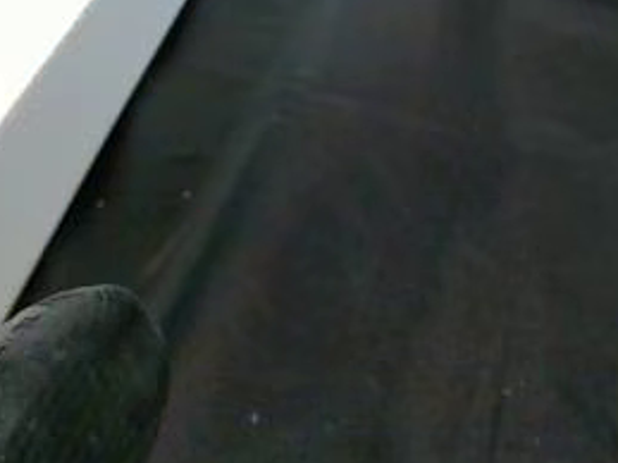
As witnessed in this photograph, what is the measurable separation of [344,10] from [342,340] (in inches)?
5.48

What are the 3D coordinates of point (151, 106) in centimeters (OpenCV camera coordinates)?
(-4.6, -3.7, 28.6)

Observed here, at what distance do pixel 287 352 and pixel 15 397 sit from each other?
125mm

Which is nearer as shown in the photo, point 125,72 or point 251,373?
point 251,373

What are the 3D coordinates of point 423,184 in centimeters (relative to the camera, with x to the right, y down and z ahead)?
(2.7, -1.1, 22.9)

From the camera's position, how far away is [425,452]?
0.173 metres

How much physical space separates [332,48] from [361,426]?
139 millimetres

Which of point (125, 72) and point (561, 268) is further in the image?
point (125, 72)

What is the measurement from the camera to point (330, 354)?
0.196m

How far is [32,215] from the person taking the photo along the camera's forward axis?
0.235m

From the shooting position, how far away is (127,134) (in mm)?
276

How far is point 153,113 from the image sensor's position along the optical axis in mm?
282

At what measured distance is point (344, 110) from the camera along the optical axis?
26.0 centimetres

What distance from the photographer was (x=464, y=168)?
23.0 centimetres

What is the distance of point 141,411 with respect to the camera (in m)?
0.096

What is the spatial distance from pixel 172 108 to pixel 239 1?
0.065 meters

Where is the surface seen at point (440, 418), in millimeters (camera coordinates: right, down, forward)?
(24, 34, 178)

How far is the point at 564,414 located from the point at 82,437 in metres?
0.112

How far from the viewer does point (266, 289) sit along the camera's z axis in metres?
0.213

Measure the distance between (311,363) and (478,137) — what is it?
78mm
